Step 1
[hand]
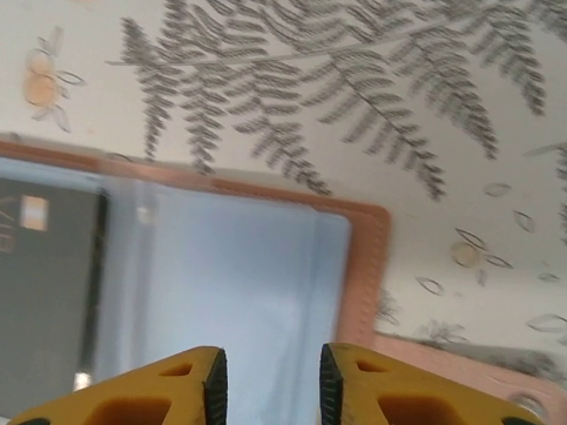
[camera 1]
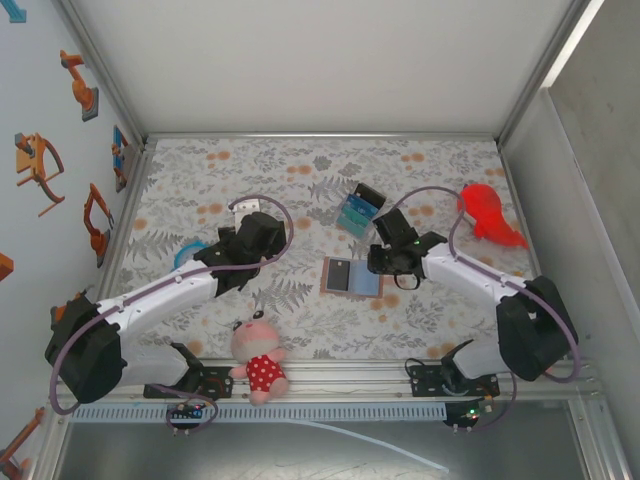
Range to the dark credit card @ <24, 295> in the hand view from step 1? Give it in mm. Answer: Roughly 161 mm
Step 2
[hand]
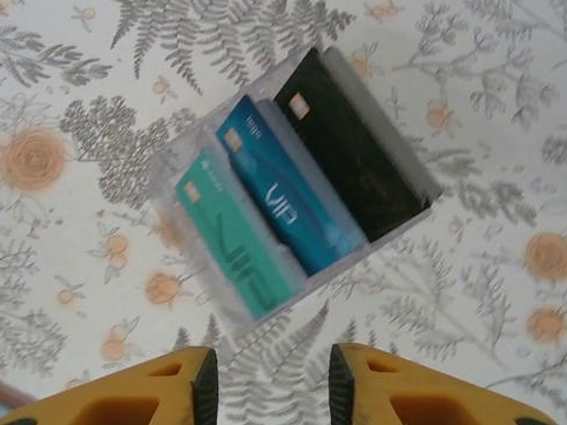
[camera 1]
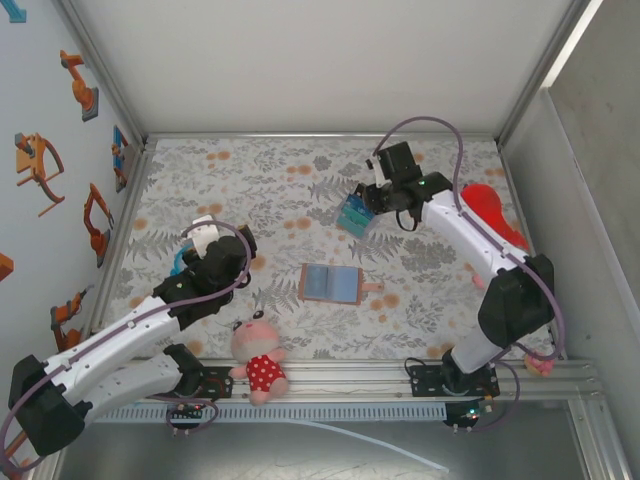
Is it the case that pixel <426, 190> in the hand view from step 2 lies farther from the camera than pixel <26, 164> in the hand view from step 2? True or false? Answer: False
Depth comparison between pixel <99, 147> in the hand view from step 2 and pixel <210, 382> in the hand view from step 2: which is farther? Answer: Pixel <99, 147> in the hand view from step 2
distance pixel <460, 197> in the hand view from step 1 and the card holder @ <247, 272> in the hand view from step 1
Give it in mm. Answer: Roughly 72 mm
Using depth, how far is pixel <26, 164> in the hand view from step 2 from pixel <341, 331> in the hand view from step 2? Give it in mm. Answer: Roughly 219 mm
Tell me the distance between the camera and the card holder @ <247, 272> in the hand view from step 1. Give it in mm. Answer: Roughly 157 mm
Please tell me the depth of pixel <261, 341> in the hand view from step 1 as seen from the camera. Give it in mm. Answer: Roughly 158 mm
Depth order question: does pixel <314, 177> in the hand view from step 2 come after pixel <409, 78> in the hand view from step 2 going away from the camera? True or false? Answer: False
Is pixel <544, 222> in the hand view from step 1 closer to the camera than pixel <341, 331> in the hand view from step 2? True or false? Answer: True
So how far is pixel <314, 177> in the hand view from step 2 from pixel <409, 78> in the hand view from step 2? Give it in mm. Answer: Roughly 118 mm
